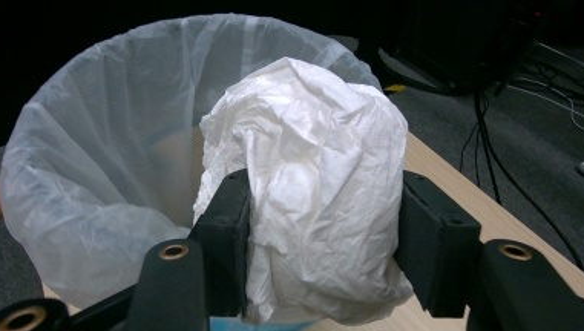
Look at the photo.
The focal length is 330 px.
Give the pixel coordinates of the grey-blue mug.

No grey-blue mug in view, so I can't say.

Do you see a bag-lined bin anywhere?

yes

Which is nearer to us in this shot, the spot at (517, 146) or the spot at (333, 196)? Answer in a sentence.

The spot at (333, 196) is closest.

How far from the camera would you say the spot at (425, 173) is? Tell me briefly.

Around 0.540 m.

